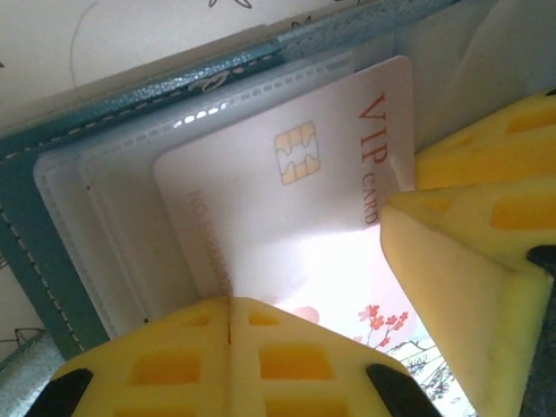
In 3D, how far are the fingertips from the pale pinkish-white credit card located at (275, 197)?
around 1 in
